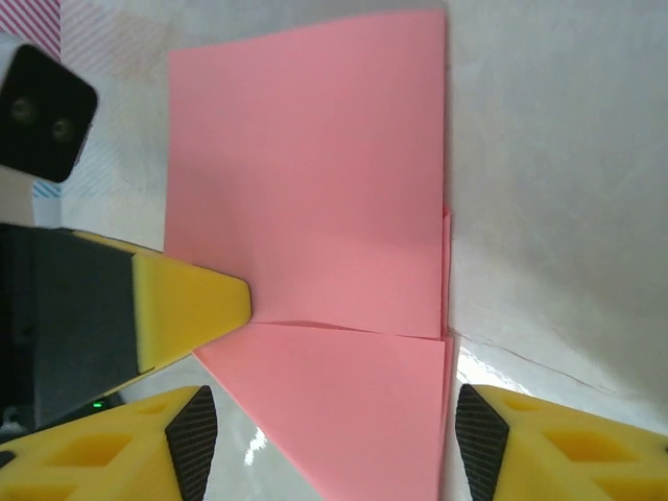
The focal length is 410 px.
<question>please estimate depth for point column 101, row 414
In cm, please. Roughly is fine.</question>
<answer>approximately 8 cm</answer>
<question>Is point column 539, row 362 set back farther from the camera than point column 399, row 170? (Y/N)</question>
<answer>N</answer>
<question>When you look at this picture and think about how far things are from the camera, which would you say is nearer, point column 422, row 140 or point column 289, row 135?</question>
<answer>point column 422, row 140</answer>
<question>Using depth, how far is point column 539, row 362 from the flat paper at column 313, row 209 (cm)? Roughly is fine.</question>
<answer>approximately 9 cm</answer>
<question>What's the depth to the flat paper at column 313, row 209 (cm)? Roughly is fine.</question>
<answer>approximately 15 cm</answer>
